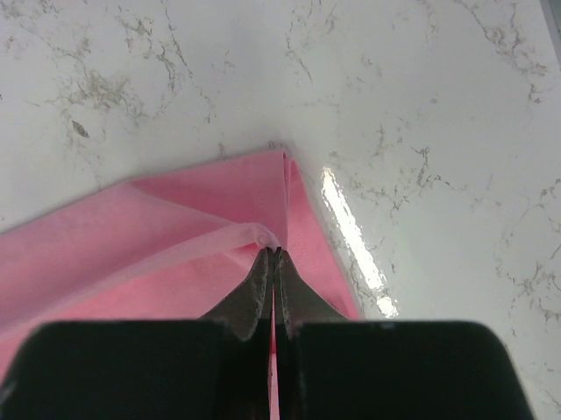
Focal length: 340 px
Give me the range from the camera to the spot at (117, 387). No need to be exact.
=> 0.03 m
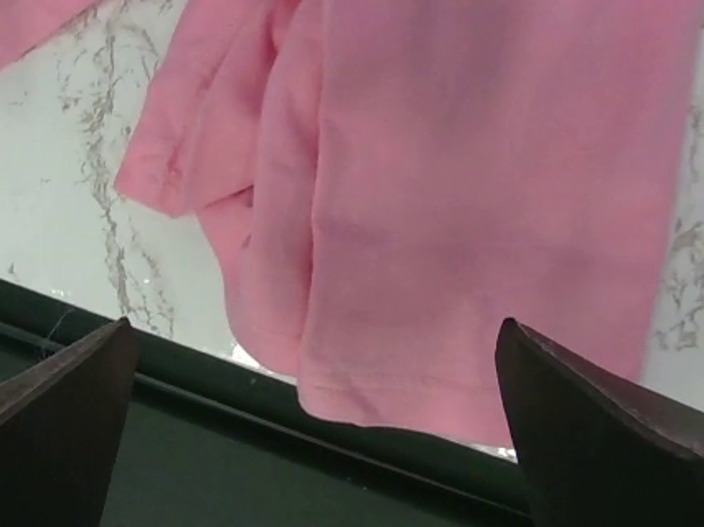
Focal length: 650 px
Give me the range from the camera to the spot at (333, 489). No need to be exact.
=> 0.25 m
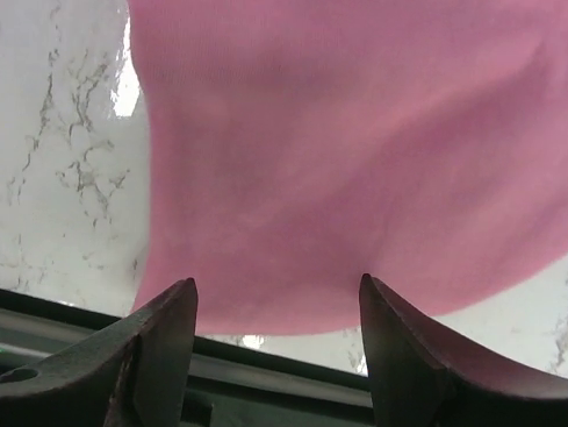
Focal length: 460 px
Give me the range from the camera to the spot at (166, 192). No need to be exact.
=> 0.15 m
